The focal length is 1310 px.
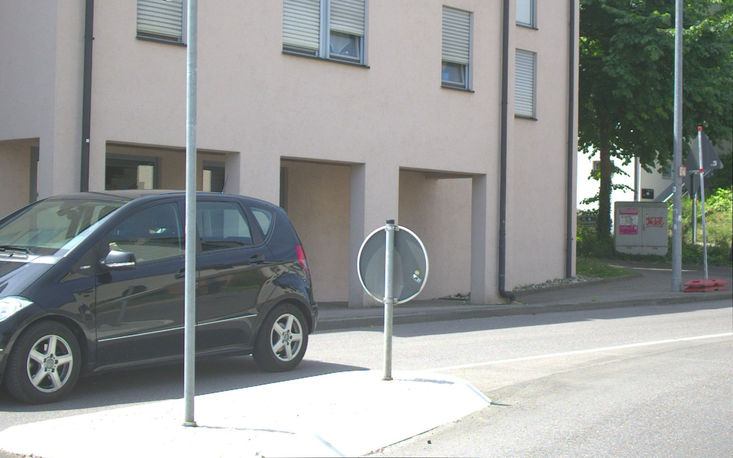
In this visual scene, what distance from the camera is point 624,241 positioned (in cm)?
3737

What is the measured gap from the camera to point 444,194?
24198 mm

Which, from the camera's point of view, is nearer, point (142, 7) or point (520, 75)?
point (142, 7)

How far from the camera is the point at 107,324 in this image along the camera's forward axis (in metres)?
9.81

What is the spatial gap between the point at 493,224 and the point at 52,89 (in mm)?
8894

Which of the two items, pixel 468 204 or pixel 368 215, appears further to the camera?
pixel 468 204

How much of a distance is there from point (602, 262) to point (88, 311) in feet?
74.6

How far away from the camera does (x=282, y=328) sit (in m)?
11.3

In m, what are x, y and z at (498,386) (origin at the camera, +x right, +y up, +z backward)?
(1.13, -1.35, -10.98)

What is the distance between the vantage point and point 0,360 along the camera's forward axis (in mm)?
9076

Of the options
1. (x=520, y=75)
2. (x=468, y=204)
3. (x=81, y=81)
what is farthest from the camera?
(x=468, y=204)

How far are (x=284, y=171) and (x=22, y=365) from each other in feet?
32.4

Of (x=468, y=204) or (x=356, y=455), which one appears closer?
(x=356, y=455)

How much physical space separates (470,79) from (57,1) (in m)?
8.25

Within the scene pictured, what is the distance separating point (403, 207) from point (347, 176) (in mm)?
1900

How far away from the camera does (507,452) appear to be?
8206 millimetres

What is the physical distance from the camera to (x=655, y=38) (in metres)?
28.7

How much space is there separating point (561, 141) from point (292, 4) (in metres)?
9.57

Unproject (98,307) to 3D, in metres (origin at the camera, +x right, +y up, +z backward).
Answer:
(-1.98, -0.61, -9.77)

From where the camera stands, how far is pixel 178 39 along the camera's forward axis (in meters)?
17.5

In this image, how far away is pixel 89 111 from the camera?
1642cm

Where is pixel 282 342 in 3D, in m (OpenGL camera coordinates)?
(-0.71, -1.01, -11.35)

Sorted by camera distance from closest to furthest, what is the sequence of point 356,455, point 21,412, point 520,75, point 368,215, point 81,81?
point 356,455 → point 21,412 → point 81,81 → point 368,215 → point 520,75
